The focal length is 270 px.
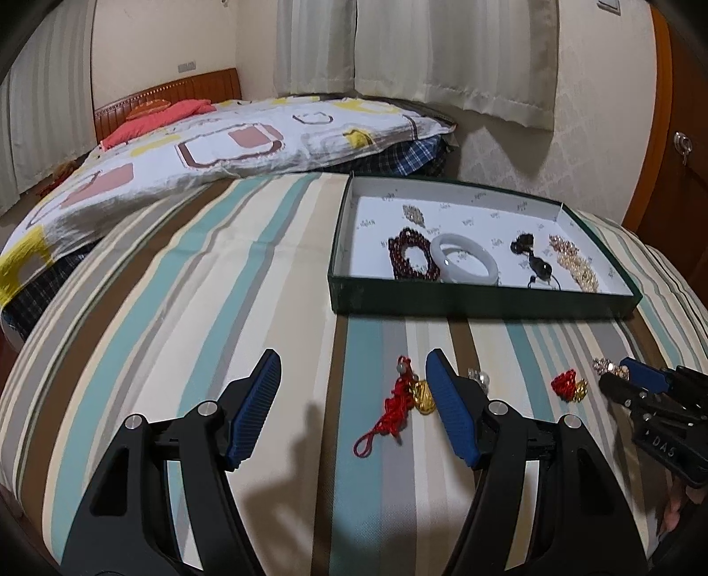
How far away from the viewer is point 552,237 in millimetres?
279

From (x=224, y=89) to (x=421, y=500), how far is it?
9.248 ft

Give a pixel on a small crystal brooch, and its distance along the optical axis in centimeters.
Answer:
(413, 214), 30.2 centimeters

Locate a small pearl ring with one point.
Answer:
(479, 379)

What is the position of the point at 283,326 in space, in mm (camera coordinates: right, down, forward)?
(-49, 29, 187)

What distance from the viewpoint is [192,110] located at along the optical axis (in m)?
1.382

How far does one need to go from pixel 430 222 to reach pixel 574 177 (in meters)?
0.767

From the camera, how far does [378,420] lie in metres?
0.138

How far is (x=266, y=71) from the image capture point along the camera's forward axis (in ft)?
5.200

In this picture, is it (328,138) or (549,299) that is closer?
(549,299)

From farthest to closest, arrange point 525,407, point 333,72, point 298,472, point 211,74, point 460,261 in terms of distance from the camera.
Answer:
point 211,74
point 333,72
point 460,261
point 525,407
point 298,472

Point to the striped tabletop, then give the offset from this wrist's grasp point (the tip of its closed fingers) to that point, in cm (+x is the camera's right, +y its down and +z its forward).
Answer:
[212, 274], offset (-12.9, -4.5, 9.6)

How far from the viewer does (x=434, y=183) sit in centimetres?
32.7

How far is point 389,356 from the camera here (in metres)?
0.171

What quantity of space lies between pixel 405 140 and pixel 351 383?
2.672ft

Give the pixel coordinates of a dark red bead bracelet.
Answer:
(409, 258)

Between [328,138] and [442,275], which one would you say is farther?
[328,138]

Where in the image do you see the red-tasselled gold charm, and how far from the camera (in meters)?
[404, 398], 0.140 meters

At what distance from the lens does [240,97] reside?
6.370 ft

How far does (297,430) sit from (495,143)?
1.035 metres

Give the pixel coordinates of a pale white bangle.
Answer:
(463,263)

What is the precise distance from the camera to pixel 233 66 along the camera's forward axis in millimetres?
1749

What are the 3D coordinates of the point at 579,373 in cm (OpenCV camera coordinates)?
(17.7, 6.9, 15.0)
